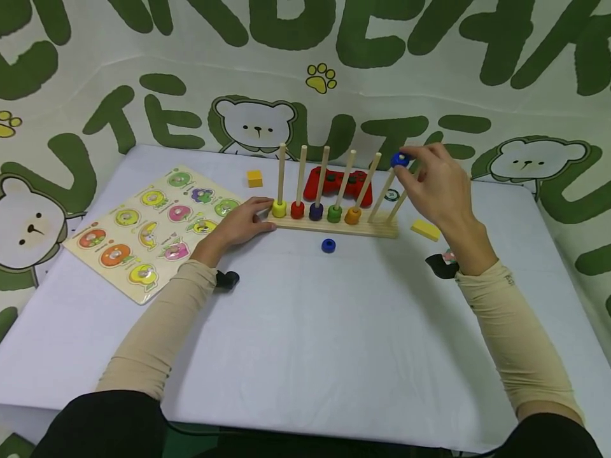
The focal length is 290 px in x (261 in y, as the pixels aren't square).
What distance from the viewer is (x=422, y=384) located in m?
0.47

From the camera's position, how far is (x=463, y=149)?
666 millimetres

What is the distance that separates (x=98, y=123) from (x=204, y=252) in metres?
0.36

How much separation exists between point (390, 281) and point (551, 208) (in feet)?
1.52

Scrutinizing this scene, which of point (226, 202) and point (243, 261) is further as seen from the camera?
point (226, 202)

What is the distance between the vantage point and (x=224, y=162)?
71.7 cm

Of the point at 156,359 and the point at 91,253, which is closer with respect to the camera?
the point at 156,359

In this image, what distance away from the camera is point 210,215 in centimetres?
61.7

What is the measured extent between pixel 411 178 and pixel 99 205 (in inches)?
23.98

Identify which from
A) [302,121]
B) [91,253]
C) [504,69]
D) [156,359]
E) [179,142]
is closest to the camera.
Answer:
[156,359]

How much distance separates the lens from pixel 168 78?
0.58 metres

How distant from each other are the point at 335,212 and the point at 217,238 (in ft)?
0.78

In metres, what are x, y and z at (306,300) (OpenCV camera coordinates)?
(0.002, 0.143, 0.533)

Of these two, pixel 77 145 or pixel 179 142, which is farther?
pixel 179 142

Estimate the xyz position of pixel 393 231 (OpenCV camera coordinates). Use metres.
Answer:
(0.185, 0.007, 0.622)

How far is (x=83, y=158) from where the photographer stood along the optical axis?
593 mm

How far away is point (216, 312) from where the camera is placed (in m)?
0.51

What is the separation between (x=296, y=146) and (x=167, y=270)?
16.43 inches

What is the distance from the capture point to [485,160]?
684 mm

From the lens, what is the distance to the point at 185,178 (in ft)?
2.19

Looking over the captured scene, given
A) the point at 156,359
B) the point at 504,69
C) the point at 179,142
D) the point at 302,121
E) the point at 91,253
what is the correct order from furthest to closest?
1. the point at 179,142
2. the point at 302,121
3. the point at 91,253
4. the point at 504,69
5. the point at 156,359

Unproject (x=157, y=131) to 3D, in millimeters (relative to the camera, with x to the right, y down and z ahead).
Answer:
(-350, -257, 693)

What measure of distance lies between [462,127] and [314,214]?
370 millimetres
